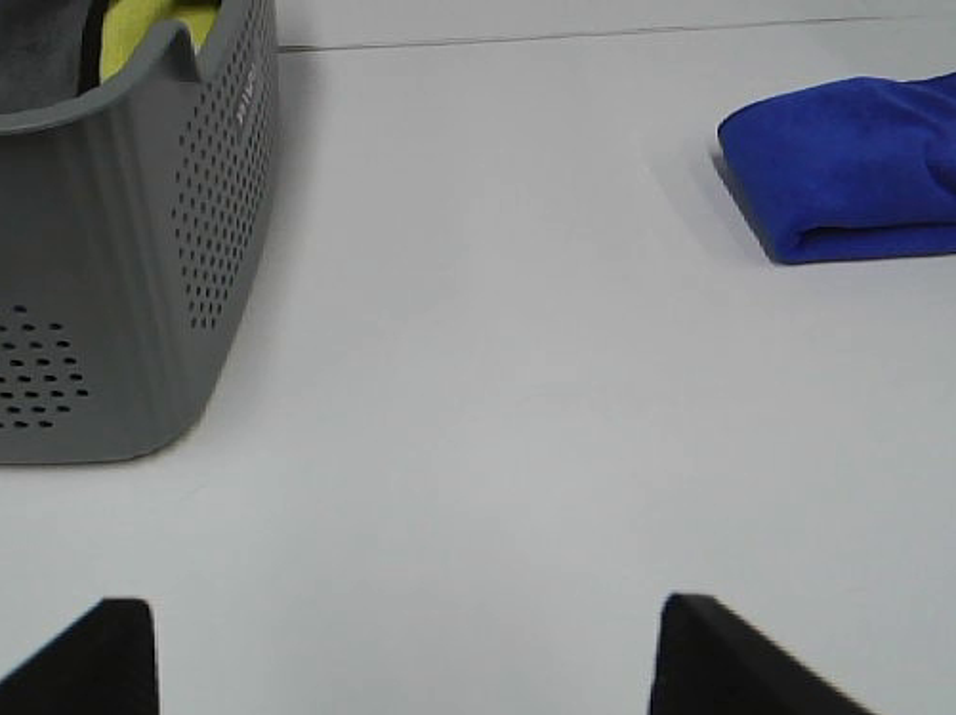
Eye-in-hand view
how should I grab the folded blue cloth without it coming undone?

pinch all the layers together, lift gently

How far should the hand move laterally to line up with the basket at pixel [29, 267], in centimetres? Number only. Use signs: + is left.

13.2

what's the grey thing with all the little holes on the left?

a plastic basket

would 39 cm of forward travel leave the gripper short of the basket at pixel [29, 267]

nope

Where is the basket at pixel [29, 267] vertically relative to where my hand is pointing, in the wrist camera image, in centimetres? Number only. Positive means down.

-0.1

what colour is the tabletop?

white

